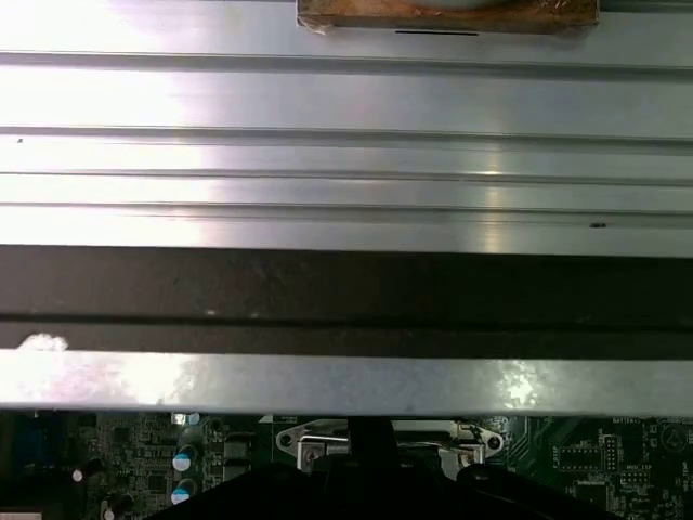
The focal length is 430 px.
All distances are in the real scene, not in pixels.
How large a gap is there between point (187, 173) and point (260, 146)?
0.042 m

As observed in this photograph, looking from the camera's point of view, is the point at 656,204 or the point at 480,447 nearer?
the point at 480,447

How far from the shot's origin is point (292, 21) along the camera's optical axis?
8.98 inches

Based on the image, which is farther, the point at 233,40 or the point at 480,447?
the point at 233,40

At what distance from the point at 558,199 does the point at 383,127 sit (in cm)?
10.4

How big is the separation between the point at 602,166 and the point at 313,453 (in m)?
0.213

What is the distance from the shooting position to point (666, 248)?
23.6 cm

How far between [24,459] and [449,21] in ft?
0.952

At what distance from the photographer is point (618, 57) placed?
23.2 centimetres

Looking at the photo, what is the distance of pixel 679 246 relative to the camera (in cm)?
23.7

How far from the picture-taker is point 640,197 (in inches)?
9.32

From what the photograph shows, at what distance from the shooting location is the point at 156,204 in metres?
0.230

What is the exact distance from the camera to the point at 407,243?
0.233m

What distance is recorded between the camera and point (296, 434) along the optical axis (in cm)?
19.2

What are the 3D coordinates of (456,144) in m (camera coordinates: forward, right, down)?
(0.232, 0.061, -0.065)

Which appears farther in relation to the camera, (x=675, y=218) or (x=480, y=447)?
(x=675, y=218)

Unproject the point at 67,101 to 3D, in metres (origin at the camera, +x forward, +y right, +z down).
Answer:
(0.226, -0.147, -0.087)
